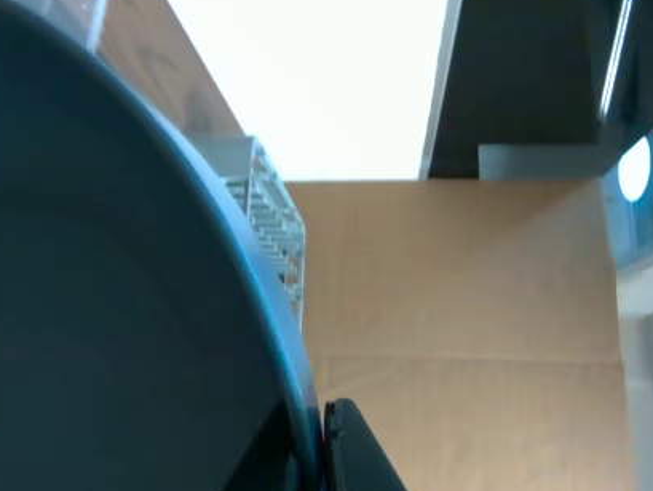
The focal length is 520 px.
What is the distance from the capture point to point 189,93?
77.2 centimetres

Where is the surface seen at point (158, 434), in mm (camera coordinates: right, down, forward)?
(-39, 43, 119)

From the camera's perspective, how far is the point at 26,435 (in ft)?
0.42

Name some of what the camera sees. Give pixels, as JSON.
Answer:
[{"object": "plate", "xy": [8, 271]}]

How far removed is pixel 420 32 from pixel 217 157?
1.471 ft

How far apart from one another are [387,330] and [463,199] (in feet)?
1.17

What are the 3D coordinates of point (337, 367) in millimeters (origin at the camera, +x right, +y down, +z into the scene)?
(24, 271, 1164)

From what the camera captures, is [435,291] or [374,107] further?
[435,291]

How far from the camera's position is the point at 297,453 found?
73 millimetres

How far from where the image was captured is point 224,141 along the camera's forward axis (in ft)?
2.33

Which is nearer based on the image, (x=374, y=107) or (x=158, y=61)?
(x=158, y=61)

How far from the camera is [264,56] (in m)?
0.93

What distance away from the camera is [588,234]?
46.20 inches

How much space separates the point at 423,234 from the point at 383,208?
0.370 feet

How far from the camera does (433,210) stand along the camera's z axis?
123.3cm

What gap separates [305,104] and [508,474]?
857 millimetres

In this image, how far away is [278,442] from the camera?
0.241 feet

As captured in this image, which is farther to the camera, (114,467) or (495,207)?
(495,207)
